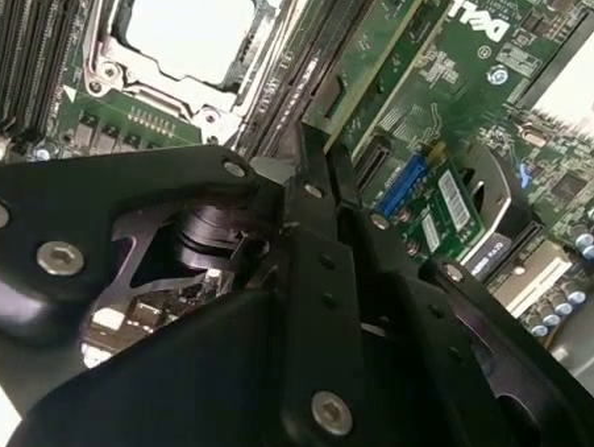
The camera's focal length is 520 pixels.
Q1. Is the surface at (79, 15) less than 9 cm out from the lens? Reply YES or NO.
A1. NO.

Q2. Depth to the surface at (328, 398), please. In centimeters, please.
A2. 6.9

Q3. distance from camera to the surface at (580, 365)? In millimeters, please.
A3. 271

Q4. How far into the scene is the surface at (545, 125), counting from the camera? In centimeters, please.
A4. 22.4

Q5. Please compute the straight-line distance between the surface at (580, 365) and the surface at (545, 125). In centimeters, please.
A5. 12.7

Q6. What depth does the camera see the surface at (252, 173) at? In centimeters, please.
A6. 12.5

